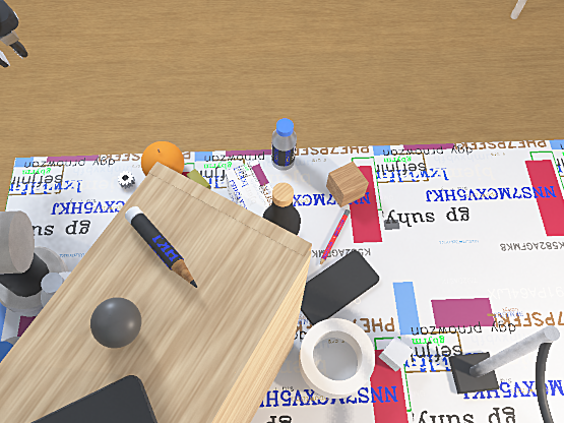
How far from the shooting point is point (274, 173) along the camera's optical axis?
1.041 m

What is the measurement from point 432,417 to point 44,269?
2.170 ft

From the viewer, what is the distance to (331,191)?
39.99 inches

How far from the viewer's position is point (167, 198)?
0.543 meters

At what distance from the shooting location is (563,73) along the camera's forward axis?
2043 mm

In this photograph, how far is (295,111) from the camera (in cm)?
194.2

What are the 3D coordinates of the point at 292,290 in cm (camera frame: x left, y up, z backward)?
(-1.0, -7.5, -52.5)

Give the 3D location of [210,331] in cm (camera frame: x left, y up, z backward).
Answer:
(6.3, -10.7, -48.6)

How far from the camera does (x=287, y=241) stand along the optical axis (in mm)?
526

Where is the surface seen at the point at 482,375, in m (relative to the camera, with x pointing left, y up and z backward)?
(-0.314, -0.258, -0.873)

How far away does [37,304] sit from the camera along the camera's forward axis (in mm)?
882

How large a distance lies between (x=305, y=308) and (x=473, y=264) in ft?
1.010

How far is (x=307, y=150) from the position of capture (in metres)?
1.064

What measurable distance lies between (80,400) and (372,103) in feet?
5.521

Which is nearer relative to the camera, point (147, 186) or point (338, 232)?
point (147, 186)

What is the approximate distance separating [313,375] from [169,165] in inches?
17.18

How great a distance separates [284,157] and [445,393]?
0.478 metres

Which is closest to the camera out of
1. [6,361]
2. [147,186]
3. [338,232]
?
[6,361]

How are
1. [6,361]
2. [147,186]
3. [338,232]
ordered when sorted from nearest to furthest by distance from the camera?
1. [6,361]
2. [147,186]
3. [338,232]

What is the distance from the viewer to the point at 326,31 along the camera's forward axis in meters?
2.111

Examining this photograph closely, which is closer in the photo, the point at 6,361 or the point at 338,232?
the point at 6,361

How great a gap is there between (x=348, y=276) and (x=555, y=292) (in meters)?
0.355
